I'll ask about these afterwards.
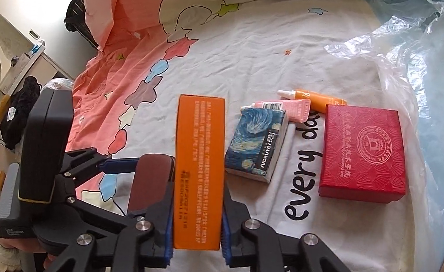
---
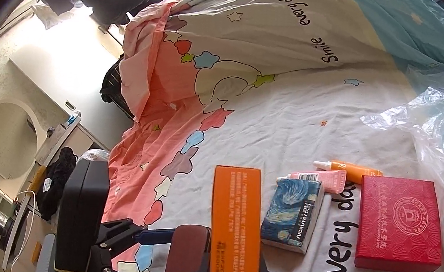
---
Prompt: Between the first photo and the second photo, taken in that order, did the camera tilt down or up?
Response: Up.

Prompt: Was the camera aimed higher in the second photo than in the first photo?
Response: Yes.

